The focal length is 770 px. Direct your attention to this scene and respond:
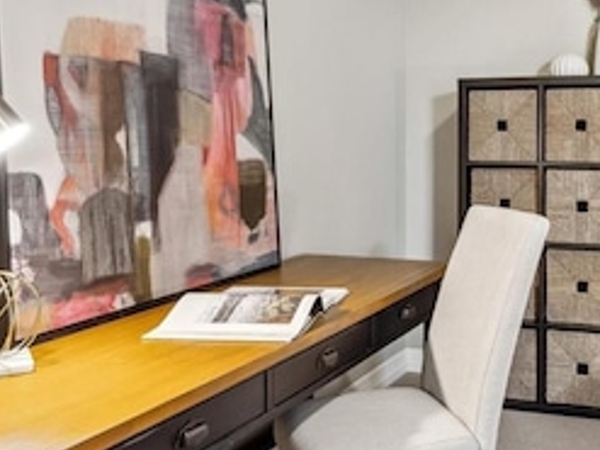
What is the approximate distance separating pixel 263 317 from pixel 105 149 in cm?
54

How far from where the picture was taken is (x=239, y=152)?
2383 millimetres

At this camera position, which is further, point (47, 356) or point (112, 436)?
point (47, 356)

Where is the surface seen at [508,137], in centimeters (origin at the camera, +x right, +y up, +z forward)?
(85, 35, 306)

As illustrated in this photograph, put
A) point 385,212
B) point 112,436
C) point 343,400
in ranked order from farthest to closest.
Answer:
1. point 385,212
2. point 343,400
3. point 112,436

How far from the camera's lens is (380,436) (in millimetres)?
1812

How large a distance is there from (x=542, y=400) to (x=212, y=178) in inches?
67.2

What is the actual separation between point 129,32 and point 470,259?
1.02 m

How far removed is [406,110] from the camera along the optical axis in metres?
3.68

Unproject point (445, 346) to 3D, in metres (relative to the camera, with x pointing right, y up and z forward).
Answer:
(0.38, -0.31, 2.02)

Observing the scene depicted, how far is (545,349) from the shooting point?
3082mm

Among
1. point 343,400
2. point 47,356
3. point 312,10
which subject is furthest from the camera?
point 312,10

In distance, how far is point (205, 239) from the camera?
2.25 meters

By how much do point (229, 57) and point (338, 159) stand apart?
2.90 feet

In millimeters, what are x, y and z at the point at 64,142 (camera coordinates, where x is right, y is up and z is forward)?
(-493, 190, 1836)

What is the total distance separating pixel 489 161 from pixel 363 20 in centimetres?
81

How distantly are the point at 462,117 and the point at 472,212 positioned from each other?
111 cm

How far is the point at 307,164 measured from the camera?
2.88 m

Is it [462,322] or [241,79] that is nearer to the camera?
[462,322]

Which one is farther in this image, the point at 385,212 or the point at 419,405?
the point at 385,212

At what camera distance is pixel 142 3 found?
203 cm

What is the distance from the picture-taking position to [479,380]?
5.98ft

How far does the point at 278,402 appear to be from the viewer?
5.49 feet
